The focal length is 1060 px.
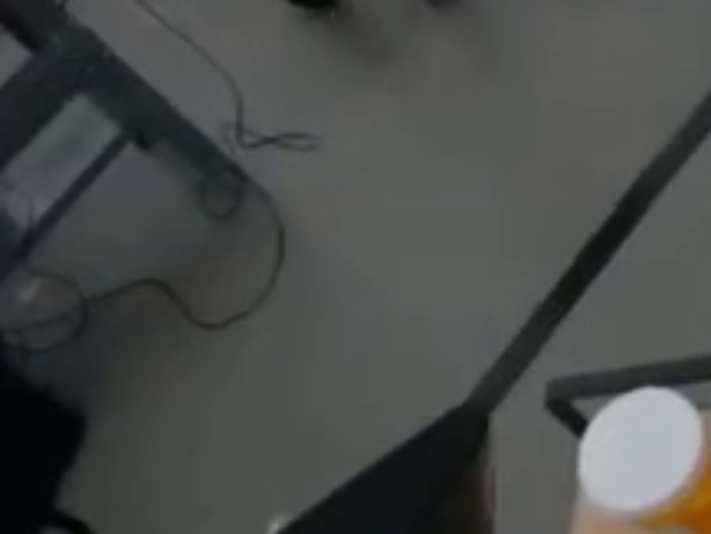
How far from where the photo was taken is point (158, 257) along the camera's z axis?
2905 mm

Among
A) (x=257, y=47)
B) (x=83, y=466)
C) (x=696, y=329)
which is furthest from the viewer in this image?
(x=257, y=47)

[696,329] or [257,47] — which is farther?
[257,47]

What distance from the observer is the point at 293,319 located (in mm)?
2390

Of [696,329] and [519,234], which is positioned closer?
[696,329]

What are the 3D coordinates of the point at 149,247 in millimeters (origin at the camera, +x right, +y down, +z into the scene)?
(-513, -50, 2952)

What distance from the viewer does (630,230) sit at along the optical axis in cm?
192.0

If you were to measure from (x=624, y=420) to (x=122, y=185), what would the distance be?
3004mm

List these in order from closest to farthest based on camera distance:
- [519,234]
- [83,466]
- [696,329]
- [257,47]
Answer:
[696,329] → [519,234] → [83,466] → [257,47]

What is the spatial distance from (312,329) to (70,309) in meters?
0.92

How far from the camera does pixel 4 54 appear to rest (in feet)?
10.87

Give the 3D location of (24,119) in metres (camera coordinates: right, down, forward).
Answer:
(-0.733, -0.338, 2.665)

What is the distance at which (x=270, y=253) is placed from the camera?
261.1 cm

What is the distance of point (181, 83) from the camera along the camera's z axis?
3.47 meters

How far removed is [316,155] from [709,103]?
1.09 m

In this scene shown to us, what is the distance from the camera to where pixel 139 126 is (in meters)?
2.88

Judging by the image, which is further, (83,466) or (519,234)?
(83,466)

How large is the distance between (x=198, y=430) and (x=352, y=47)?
3.923 ft

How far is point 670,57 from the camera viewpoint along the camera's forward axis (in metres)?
2.16

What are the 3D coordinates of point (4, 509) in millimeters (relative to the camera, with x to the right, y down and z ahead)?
(-705, 506, 2411)

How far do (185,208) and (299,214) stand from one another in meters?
0.47

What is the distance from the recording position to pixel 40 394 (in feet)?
8.34

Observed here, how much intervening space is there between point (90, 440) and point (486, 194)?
1064mm
